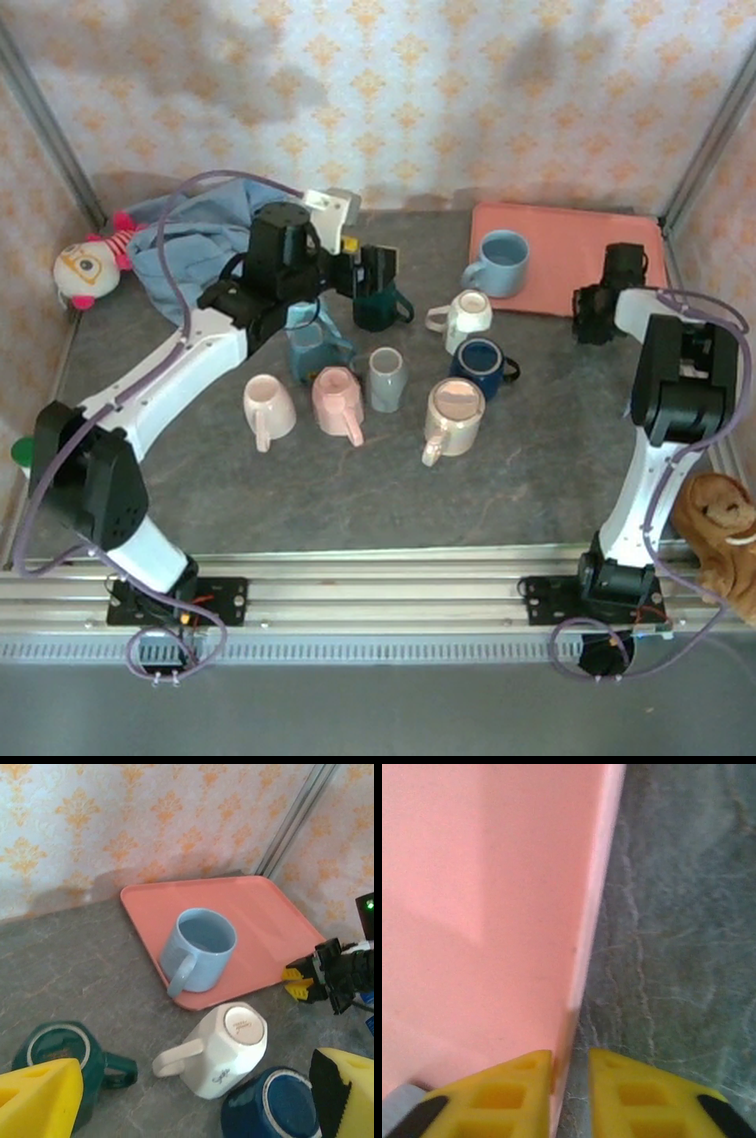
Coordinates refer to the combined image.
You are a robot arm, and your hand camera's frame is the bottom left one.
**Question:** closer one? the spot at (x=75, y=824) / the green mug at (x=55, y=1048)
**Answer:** the green mug at (x=55, y=1048)

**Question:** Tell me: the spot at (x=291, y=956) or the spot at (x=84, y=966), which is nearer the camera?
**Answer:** the spot at (x=84, y=966)

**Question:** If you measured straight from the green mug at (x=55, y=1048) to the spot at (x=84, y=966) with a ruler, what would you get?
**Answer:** 20.3 cm

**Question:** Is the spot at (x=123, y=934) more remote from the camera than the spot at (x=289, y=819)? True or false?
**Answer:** false

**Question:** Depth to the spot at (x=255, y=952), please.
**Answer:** 56.2 cm

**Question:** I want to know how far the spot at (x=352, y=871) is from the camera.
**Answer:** 64.0 cm

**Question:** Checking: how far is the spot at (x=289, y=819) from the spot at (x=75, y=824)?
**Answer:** 49.0 cm

